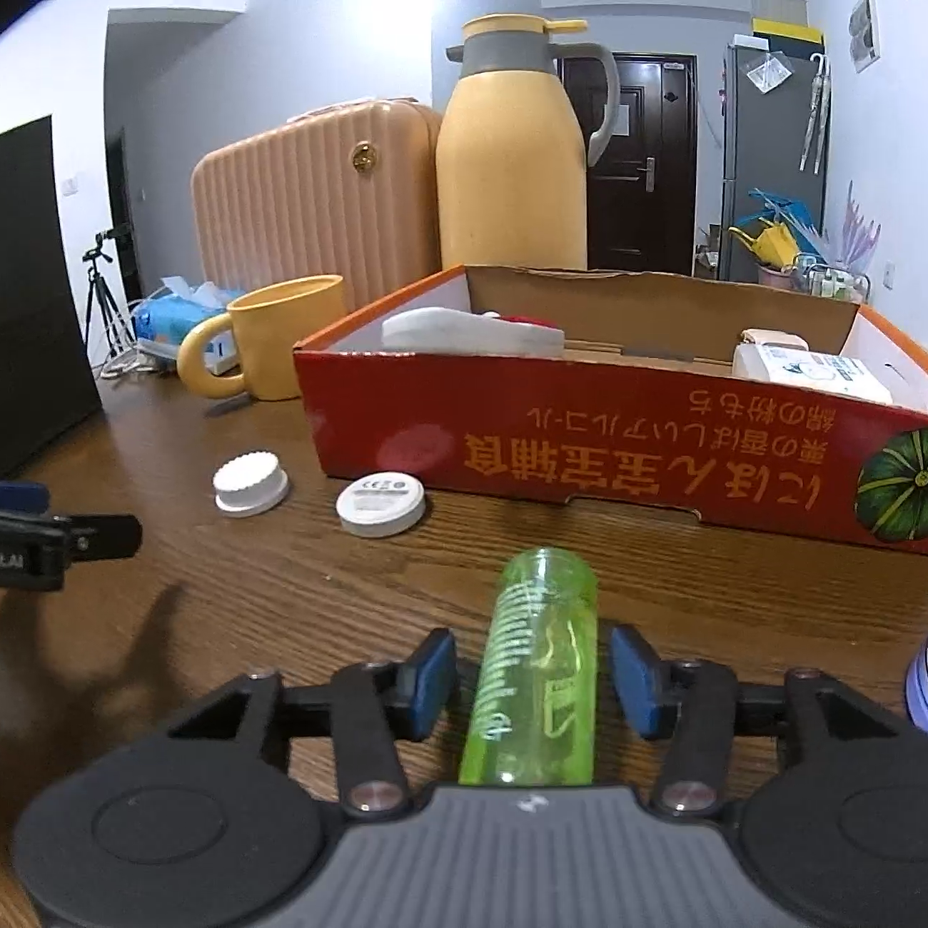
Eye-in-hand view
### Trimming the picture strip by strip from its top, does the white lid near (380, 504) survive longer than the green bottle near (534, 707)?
No.

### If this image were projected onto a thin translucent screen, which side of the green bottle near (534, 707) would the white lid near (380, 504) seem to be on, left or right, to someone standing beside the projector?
Left.

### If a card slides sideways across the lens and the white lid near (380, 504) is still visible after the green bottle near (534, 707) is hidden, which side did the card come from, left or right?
Right.

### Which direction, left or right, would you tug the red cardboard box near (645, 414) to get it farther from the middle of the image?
Right.

